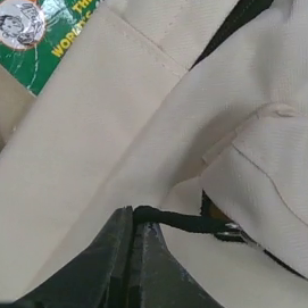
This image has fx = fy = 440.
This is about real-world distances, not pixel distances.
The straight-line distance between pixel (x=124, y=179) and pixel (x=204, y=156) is 37mm.
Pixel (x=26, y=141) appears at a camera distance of 184mm.
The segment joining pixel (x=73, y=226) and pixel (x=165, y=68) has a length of 76mm.
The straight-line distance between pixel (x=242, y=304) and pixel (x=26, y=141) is 120mm.
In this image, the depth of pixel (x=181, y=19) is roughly 172mm.
